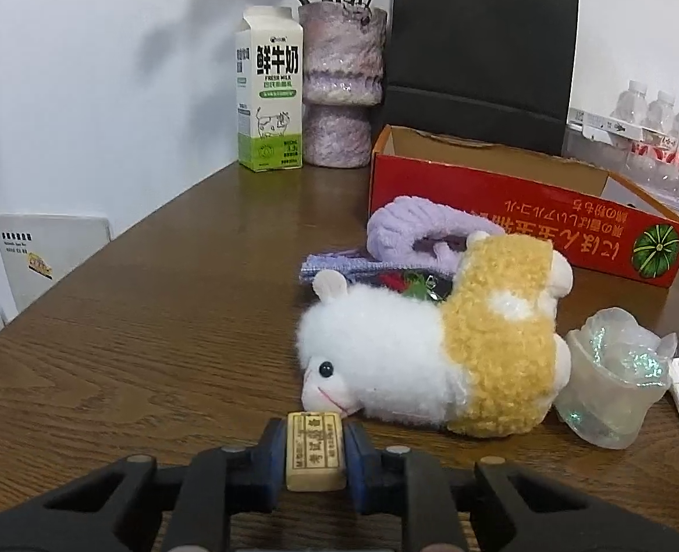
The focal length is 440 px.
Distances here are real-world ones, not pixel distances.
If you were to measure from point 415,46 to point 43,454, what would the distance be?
59.0cm

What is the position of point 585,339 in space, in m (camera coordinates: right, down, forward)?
(0.114, 0.026, 0.177)

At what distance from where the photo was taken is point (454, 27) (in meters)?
0.50

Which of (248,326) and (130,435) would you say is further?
(248,326)

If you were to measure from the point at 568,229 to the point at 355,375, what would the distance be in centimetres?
28.6

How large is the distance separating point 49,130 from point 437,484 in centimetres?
102.0

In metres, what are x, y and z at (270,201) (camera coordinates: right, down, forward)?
(-0.073, -0.080, 0.458)

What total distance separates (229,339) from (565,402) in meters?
0.18

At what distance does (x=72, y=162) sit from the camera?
794 millimetres

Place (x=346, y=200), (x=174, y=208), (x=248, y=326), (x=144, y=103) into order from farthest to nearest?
(x=144, y=103)
(x=346, y=200)
(x=174, y=208)
(x=248, y=326)

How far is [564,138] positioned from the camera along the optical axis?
1.777ft

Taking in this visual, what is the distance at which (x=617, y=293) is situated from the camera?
0.33 metres

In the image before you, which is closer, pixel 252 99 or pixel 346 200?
pixel 346 200

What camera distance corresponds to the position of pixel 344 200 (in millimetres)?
477

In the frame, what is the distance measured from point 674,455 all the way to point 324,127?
1.833 feet

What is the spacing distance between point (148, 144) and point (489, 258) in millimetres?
754

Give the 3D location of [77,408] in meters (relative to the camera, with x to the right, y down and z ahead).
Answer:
(-0.126, 0.061, 0.174)

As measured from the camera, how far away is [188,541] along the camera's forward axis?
2.26 inches

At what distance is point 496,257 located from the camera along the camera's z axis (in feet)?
0.63

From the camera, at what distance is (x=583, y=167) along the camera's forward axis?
0.53m

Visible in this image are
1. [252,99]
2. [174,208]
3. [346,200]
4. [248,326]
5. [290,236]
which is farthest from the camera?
[252,99]

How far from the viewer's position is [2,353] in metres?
0.20

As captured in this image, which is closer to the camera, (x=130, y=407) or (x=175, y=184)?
(x=130, y=407)
